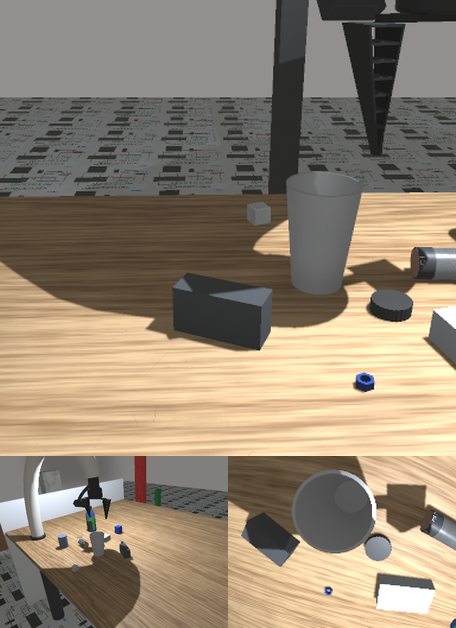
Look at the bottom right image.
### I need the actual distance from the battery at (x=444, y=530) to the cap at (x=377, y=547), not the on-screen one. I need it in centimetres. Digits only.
9.3

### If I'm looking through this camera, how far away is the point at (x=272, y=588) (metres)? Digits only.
0.336

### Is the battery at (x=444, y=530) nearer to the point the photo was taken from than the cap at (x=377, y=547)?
yep

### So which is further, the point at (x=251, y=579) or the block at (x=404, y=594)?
point at (x=251, y=579)

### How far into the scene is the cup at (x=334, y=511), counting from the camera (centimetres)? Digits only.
23.5

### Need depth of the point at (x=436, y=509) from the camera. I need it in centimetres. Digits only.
22.9

